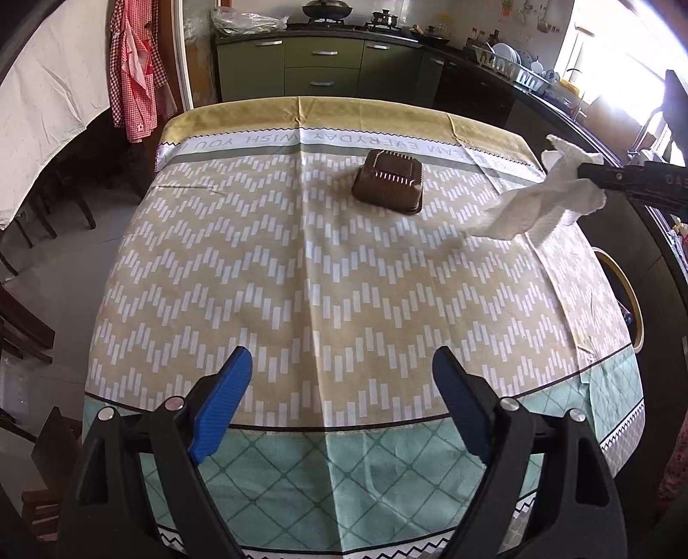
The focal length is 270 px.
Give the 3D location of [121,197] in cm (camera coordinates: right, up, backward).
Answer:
(-141.8, 54.2, -119.8)

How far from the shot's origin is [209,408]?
0.071 metres

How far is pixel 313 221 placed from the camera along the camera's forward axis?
0.707 feet

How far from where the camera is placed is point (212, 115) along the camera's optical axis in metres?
0.304

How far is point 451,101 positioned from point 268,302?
1.500m

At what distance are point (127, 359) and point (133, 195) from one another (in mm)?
1674

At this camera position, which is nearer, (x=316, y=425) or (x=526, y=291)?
(x=316, y=425)

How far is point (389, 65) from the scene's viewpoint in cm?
124.2

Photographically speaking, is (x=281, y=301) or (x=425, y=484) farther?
(x=281, y=301)

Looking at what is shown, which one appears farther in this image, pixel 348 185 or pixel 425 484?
pixel 348 185

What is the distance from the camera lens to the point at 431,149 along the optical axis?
1.044ft

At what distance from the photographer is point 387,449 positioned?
0.428 ft

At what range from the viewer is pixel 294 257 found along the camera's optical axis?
0.643 feet

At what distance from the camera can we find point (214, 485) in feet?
0.347

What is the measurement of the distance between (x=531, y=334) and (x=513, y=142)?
39.6cm

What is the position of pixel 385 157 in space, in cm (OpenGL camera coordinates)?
(4.3, 12.3, -23.8)

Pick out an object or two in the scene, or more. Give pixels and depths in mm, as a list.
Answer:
- brown plastic container (389,183): 220 mm
- patterned tablecloth (327,275): 189 mm

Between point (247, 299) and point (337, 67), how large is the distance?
169.1 cm
